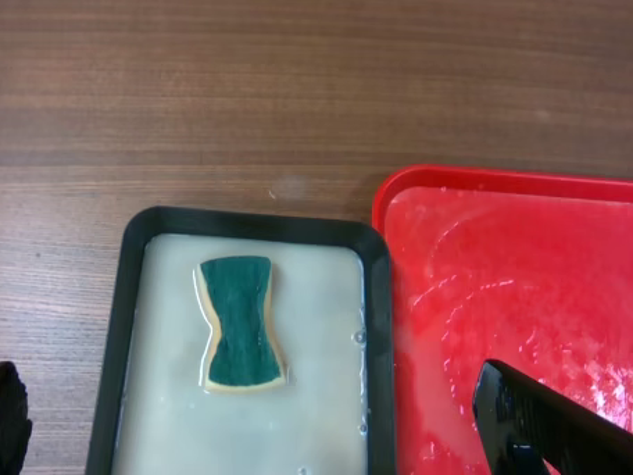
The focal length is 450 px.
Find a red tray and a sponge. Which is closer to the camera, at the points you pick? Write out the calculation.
Red tray: pixel (544, 259), depth ≈ 35.9 cm
Sponge: pixel (242, 368), depth ≈ 29.6 cm
Depths: 29.6 < 35.9
Answer: sponge
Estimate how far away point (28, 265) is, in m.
0.346
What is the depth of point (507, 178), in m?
0.369
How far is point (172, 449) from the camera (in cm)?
30.3
